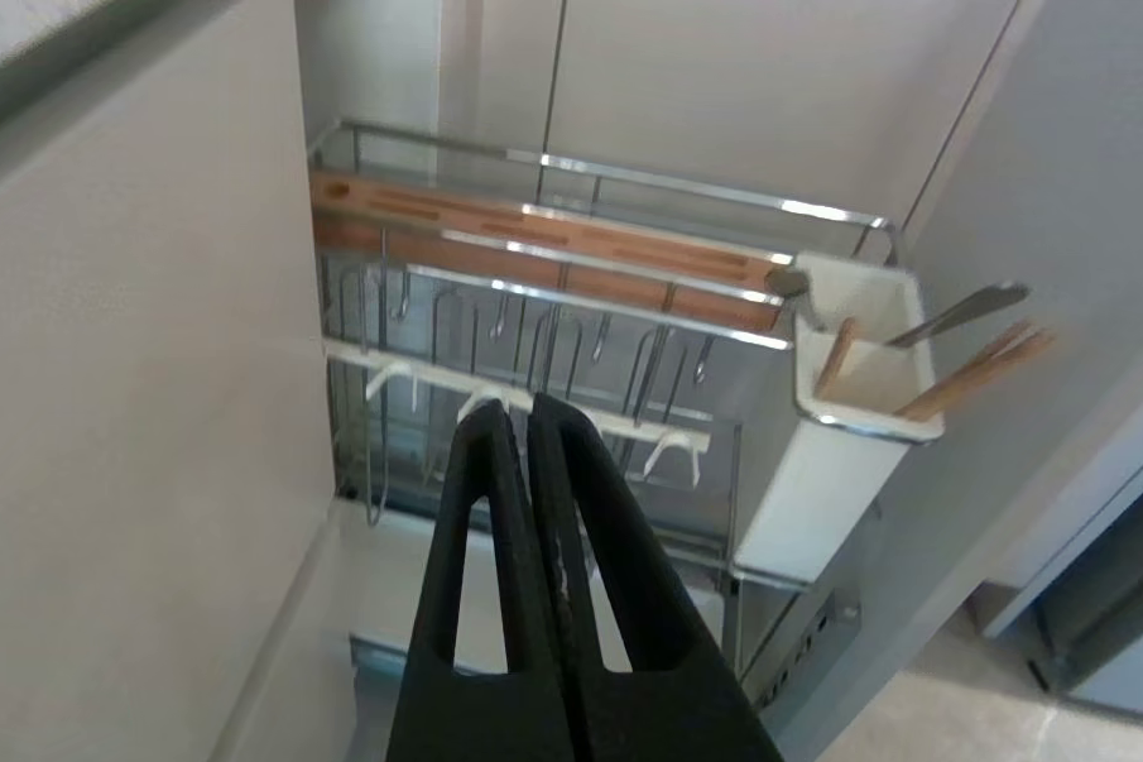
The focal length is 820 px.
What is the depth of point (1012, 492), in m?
0.43
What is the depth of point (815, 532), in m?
0.53
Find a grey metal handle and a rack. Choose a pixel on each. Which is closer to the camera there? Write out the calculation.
Grey metal handle: pixel (957, 311), depth ≈ 45.5 cm
Rack: pixel (576, 305), depth ≈ 57.9 cm
Comparison: 45.5 < 57.9
Answer: grey metal handle
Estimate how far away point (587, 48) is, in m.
0.67
